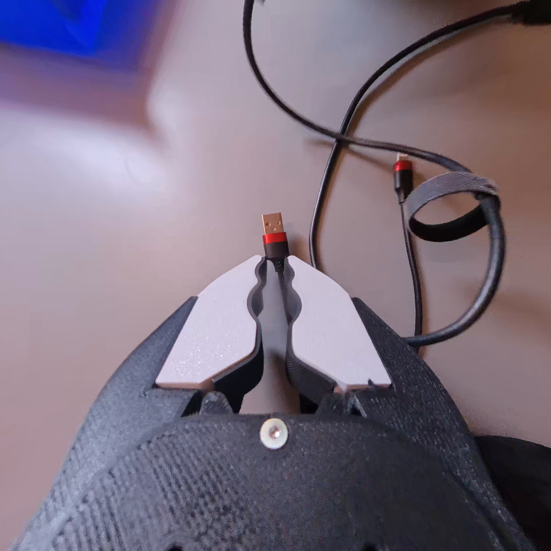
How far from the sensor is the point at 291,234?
0.154 metres

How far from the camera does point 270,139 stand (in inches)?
6.33

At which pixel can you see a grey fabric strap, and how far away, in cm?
(447, 188), 8.9 cm

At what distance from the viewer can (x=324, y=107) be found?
158mm

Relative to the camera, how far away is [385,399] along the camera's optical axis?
0.198 feet

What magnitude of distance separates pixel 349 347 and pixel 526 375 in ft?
0.446

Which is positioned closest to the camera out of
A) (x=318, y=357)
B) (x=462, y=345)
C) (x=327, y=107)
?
(x=318, y=357)

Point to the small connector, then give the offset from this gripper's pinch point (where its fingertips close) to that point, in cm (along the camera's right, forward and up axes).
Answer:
(402, 176), offset (7.9, -0.2, 5.2)

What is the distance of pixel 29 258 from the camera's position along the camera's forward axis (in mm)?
174

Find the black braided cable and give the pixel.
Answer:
[414, 269]

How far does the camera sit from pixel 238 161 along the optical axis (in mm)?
162

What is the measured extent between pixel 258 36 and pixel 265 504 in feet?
0.814

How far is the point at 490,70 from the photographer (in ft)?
0.485

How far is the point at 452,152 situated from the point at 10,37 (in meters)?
0.342

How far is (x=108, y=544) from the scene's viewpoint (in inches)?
1.44

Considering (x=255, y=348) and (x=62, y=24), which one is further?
(x=62, y=24)

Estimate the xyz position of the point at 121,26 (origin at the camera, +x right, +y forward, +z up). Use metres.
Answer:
(-0.120, 0.180, 0.194)

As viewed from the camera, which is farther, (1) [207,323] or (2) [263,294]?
(2) [263,294]

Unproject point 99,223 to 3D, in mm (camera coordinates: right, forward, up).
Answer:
(-129, 170, 38)

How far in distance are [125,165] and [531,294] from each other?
27.9 cm

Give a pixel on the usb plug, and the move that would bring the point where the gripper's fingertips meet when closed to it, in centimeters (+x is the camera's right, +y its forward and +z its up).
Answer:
(273, 231), offset (-0.1, -0.1, 1.8)
